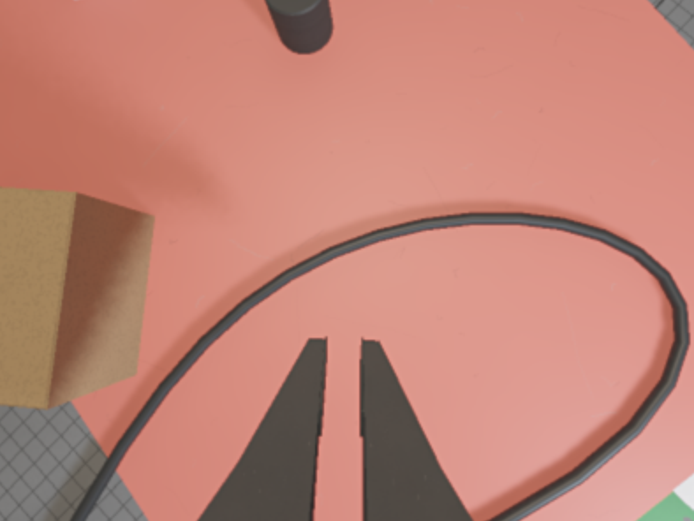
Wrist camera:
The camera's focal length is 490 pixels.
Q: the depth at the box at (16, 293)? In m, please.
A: 0.157m
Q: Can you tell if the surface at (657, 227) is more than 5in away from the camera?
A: yes
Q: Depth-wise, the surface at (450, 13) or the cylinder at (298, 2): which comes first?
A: the cylinder at (298, 2)
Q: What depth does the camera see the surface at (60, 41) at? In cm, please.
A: 22.3cm
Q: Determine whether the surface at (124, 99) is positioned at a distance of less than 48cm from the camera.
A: yes
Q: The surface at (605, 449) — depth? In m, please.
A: 0.197m
